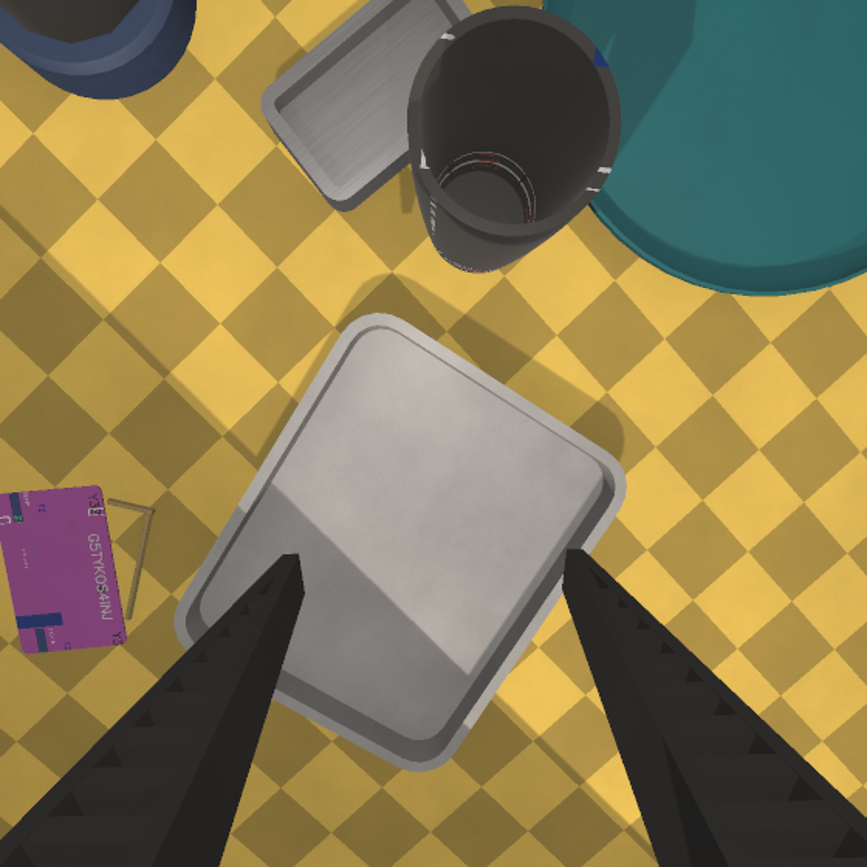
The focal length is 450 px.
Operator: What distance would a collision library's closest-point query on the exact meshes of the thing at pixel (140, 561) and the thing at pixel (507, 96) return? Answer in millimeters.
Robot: 191 mm
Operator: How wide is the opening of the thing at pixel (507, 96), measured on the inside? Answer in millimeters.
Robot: 60 mm
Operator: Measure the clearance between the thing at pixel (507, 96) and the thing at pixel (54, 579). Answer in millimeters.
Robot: 206 mm
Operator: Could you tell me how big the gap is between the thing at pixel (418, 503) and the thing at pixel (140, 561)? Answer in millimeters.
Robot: 27 mm
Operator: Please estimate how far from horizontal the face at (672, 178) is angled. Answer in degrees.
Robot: 0 deg
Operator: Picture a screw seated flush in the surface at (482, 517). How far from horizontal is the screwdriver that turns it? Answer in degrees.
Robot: 90 deg
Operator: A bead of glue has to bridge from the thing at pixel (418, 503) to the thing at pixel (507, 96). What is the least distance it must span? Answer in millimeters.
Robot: 34 mm
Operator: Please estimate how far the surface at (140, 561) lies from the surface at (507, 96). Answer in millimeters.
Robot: 270 mm
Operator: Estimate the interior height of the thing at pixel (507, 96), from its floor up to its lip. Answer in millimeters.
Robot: 82 mm
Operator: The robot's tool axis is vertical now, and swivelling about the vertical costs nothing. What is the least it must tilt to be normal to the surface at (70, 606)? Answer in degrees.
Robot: 0 deg
